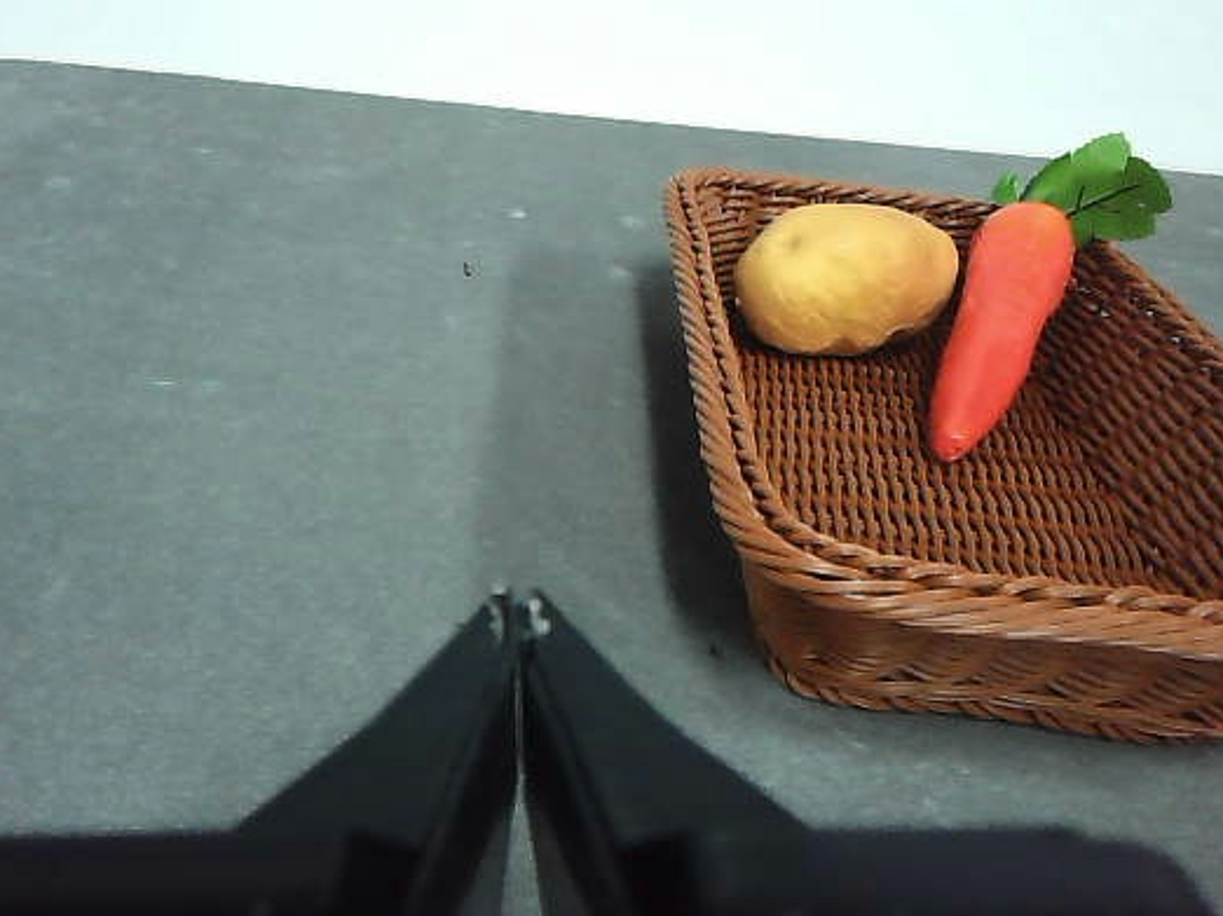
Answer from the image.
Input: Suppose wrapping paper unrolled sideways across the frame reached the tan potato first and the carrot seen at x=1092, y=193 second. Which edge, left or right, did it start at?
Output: Left
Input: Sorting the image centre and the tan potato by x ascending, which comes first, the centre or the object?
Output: The centre
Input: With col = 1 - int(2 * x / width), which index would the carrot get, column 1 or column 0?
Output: Column 0
